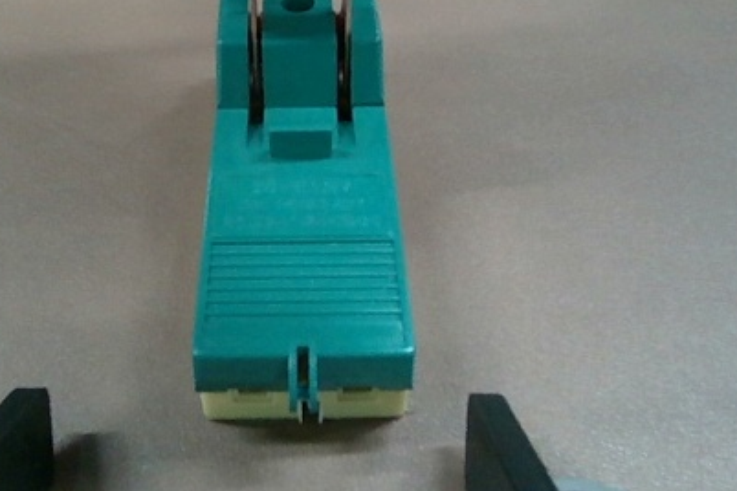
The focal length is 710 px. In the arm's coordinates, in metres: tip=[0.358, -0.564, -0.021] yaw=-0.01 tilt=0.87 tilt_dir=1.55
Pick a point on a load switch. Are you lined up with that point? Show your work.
Load switch: pixel (301, 250)
Going straight down, the gripper lands at: (256, 433)
Offset right in the picture ≈ 0.012 m
Offset up in the picture ≈ 0.021 m
Picture right, in the arm's axes = (cos(yaw), sin(yaw)) = (cos(-0.01), sin(-0.01)) = (1.000, -0.010)
Picture up, in the arm's axes = (-sin(yaw), cos(yaw)) = (0.010, 1.000)
Move = offset right * picture right + offset up * picture up = 0.012 * (1.000, -0.010) + 0.021 * (0.010, 1.000) = (0.012, 0.021) m
Target = tip + move = (0.358, -0.564) + (0.012, 0.021) = (0.370, -0.543) m
Length of the move = sqrt(0.012^2 + 0.021^2) = 0.024 m
Lined up (within 0.02 m)? 0.024 >= 0.02, so no
